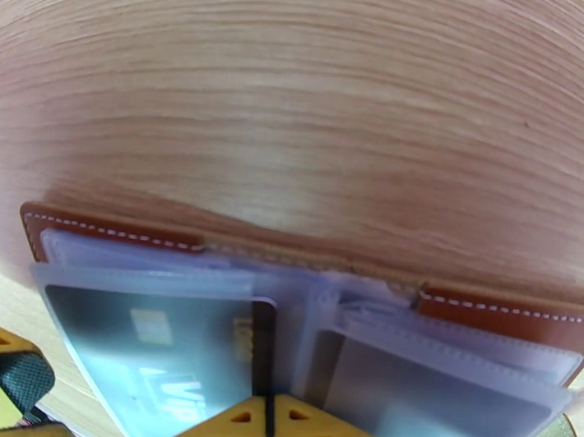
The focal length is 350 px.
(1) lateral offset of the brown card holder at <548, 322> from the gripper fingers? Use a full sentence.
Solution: The horizontal offset in the image from the tool tip to the brown card holder at <548, 322> is 6.3 centimeters to the right.
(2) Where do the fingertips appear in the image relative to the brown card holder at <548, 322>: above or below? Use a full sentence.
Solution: In the image, the fingertips are below the brown card holder at <548, 322>.
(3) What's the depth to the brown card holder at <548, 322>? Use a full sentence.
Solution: Measured from the camera, the brown card holder at <548, 322> is 5.6 centimeters away.
